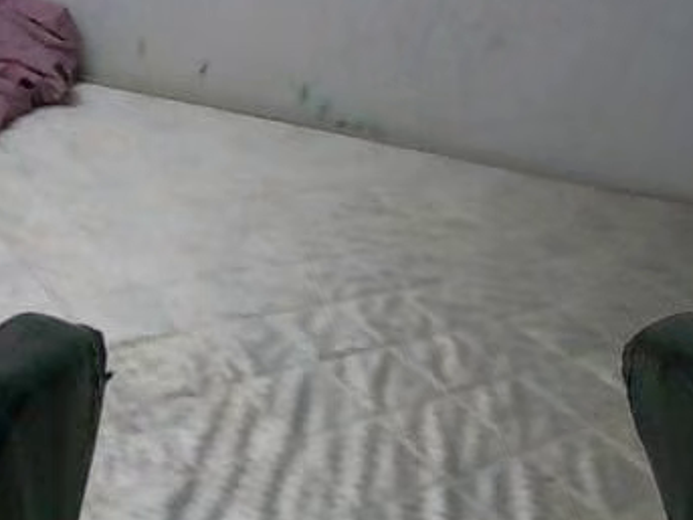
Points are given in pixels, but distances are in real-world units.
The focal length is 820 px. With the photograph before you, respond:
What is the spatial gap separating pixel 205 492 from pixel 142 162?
0.652m

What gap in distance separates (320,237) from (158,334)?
1.018ft

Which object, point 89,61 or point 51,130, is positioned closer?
point 51,130

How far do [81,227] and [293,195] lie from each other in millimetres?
310

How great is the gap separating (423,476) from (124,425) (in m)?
0.254

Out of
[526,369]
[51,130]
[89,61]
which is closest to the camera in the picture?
[526,369]

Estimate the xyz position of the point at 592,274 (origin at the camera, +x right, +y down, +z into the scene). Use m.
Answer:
(0.323, 0.019, 1.105)

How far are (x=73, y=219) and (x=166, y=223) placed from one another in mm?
111

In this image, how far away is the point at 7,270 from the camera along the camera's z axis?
0.858 m

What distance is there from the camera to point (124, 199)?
3.471ft

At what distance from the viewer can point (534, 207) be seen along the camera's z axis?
1.274 metres

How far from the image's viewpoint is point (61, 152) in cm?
115.5

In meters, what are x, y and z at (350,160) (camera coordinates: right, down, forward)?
(0.006, -0.156, 1.317)

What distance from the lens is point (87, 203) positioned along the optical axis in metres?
1.029

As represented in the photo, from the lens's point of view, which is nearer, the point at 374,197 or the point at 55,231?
the point at 55,231

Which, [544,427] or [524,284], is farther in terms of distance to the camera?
[524,284]

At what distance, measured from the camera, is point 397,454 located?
2.332ft

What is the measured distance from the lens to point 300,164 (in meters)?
1.265

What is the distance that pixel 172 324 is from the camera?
2.702 feet

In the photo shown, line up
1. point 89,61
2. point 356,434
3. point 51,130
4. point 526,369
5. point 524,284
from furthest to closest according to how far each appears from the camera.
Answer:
point 89,61, point 51,130, point 524,284, point 526,369, point 356,434

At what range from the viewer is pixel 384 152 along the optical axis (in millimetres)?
1371

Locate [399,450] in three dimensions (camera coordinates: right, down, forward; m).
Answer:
(0.045, 0.165, 0.717)

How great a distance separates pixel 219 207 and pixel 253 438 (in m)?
0.455
